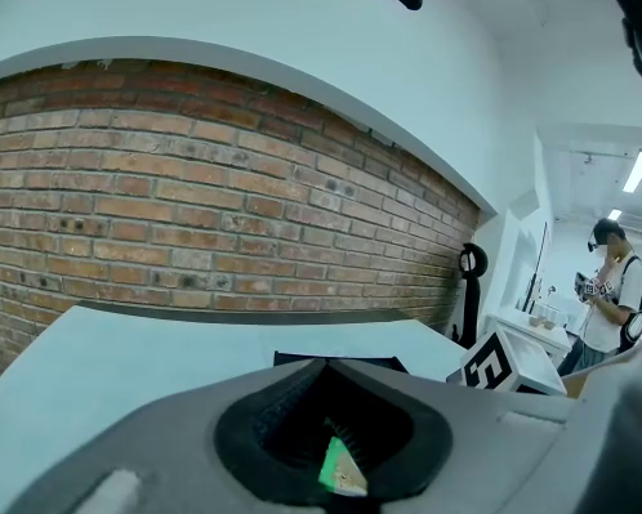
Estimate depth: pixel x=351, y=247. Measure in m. 0.69 m
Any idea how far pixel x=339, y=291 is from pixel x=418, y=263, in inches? 18 in
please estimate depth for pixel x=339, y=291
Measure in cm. 70 cm
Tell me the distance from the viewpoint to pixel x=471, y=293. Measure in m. 0.75 m
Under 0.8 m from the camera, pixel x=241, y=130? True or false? true
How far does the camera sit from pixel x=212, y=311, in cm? 52 cm
